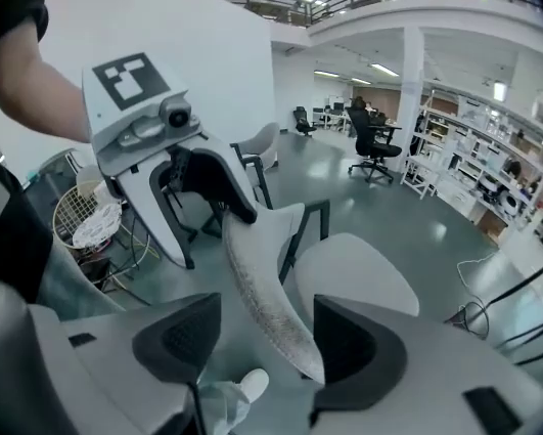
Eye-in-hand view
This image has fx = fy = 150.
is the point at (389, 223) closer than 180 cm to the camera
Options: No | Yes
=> Yes
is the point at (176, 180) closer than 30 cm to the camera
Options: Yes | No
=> Yes
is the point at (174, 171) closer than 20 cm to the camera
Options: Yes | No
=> Yes
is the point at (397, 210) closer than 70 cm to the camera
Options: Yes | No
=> No
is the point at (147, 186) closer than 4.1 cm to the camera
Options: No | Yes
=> No
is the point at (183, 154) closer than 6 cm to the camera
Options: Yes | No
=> No
